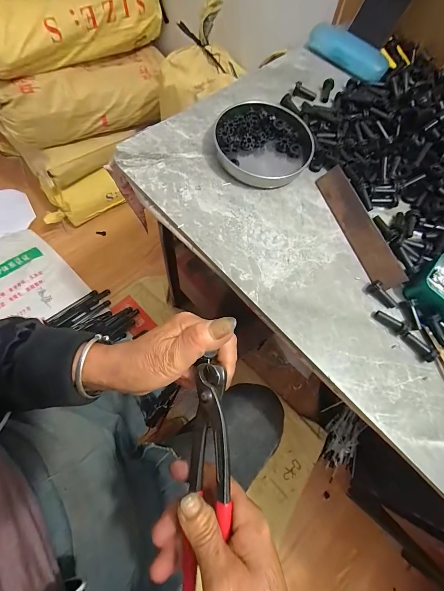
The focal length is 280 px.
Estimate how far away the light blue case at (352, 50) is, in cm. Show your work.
Opposite edges: (311, 30), (384, 75)
Physical size ≈ 15.2 cm
Size in the image = √((384 - 311)² + (75 - 30)²) = 86 px
Distance from the camera = focal length · physical size / size in the image = 280 · 15.2 / 86 = 49.5 cm
